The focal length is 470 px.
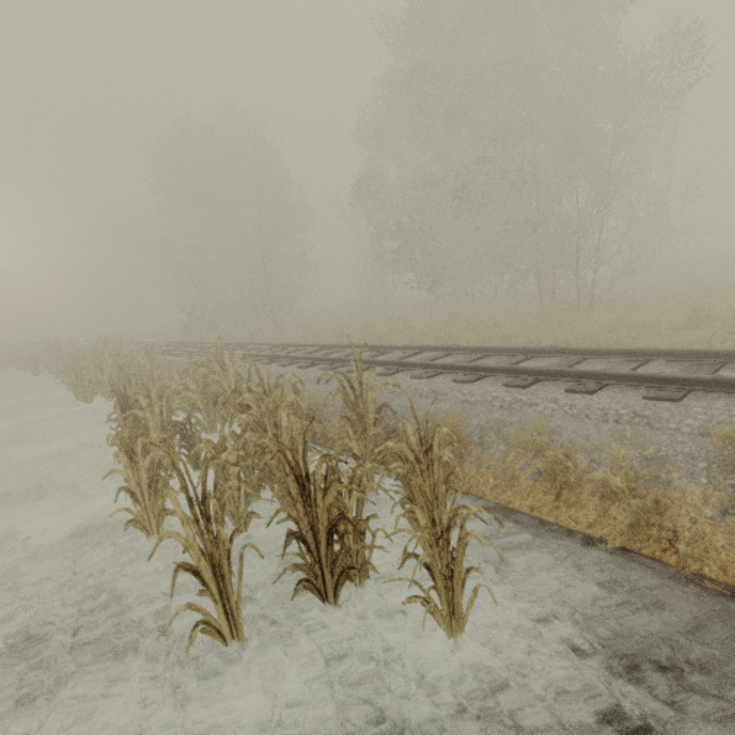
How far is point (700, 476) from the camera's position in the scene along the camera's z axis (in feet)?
14.6

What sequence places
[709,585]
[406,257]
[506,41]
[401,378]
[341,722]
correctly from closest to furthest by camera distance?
[341,722] < [709,585] < [401,378] < [506,41] < [406,257]

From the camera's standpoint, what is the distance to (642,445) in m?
5.09

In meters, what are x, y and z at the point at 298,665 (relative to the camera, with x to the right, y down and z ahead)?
(-0.56, 2.40, 3.55)

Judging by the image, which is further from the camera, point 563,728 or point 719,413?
point 719,413

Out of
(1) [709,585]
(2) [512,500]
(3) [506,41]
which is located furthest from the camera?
(3) [506,41]

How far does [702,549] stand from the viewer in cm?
395

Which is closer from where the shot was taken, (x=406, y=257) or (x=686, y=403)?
(x=686, y=403)

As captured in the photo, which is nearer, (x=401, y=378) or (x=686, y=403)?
(x=686, y=403)

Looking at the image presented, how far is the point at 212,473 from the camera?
8043mm

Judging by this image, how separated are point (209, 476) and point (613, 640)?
254 inches

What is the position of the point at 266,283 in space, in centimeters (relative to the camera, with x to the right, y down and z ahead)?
(-598, -479, 2735)

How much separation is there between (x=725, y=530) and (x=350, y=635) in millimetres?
3294

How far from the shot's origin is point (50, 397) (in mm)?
19193

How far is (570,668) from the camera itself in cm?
321

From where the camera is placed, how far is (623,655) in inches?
128

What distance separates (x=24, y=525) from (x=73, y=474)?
7.17 ft

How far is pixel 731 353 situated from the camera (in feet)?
22.9

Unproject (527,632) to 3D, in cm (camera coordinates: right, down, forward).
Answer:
(125, 209, 358)

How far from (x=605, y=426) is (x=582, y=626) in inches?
111

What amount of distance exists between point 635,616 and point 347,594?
7.81 feet
